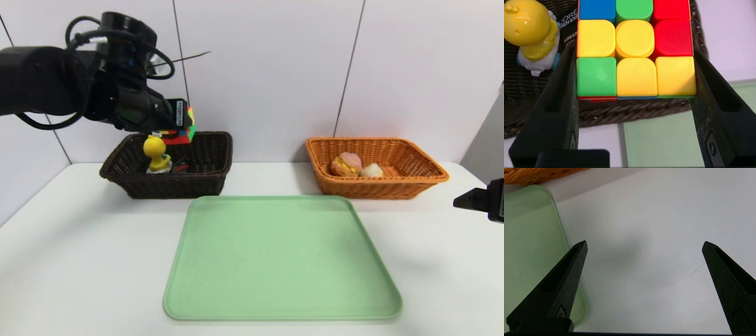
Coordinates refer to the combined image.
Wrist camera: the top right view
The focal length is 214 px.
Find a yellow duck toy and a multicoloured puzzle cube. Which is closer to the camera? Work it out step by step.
Yellow duck toy: at (530, 29), depth ≈ 21.2 cm
Multicoloured puzzle cube: at (634, 41), depth ≈ 10.9 cm
Comparison: 10.9 < 21.2
Closer to the camera: multicoloured puzzle cube
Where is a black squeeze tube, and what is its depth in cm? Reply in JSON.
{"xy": [570, 24], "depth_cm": 29.5}
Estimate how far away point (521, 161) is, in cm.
6.6
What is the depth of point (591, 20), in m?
0.11
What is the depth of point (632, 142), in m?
0.30
